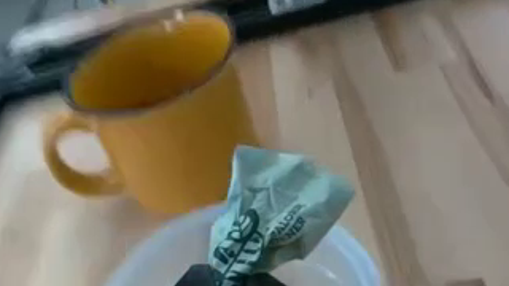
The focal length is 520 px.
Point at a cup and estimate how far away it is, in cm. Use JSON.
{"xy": [170, 169], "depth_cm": 30.7}
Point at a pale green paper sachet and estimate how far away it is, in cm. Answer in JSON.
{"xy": [288, 196], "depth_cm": 10.8}
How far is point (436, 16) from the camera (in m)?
0.40
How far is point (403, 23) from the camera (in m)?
0.41
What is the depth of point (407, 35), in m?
0.40
